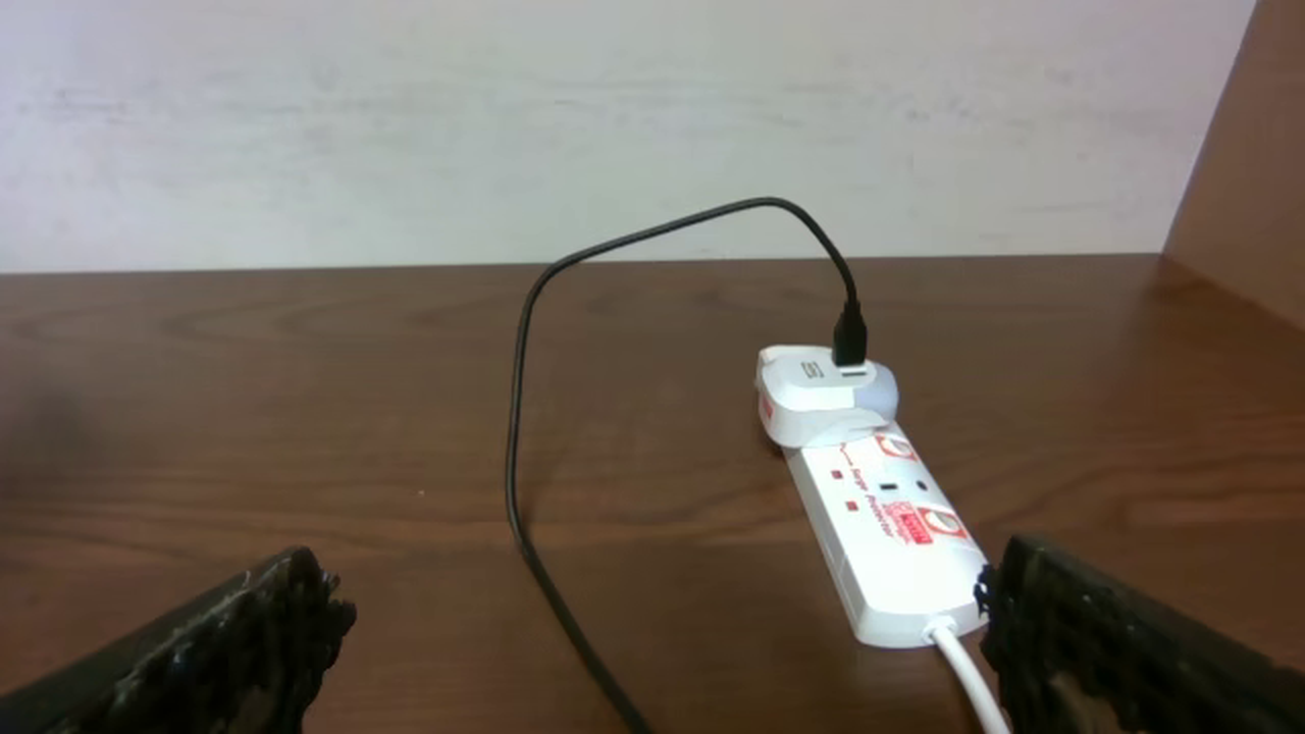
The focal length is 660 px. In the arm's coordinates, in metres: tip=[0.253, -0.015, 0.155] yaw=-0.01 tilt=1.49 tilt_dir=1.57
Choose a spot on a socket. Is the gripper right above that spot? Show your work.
Socket: at (877, 508)
Going straight down, the gripper lands: below the picture
Gap right in the picture ≈ 0.101 m
Gap up in the picture ≈ 0.167 m
Picture right, in the arm's axes = (cos(yaw), sin(yaw)) = (cos(-0.01), sin(-0.01)) = (1.000, -0.010)
Picture up, in the arm's axes = (-sin(yaw), cos(yaw)) = (0.010, 1.000)
Move = gap right × picture right + gap up × picture up = 0.101 × (1.000, -0.010) + 0.167 × (0.010, 1.000) = (0.103, 0.166) m
Goal = tip + move = (0.253, -0.015) + (0.103, 0.166) = (0.356, 0.151) m
Distance to move = √(0.103² + 0.166²) = 0.195 m
Lined up (within 0.02 m)? 0.195 ≥ 0.02, so no
